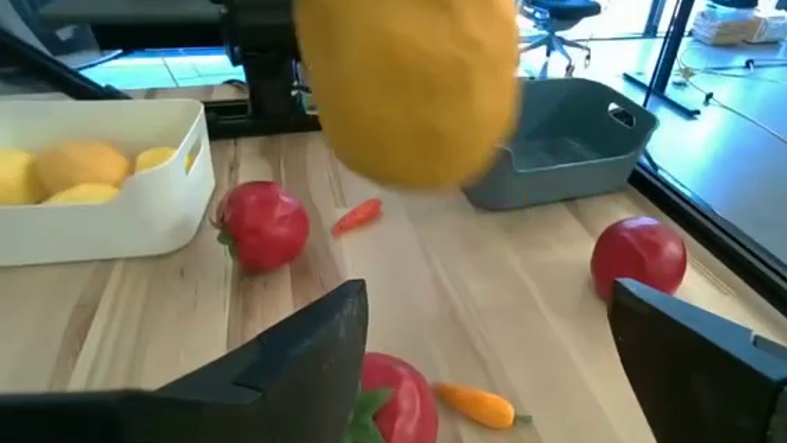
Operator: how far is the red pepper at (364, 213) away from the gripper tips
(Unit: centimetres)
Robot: 31.8 centimetres
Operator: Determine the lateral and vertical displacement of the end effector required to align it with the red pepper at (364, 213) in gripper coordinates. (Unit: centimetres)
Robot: left: 9.3 centimetres, down: 8.2 centimetres
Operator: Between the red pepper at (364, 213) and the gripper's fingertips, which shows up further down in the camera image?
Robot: the gripper's fingertips
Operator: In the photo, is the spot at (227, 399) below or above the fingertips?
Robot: below
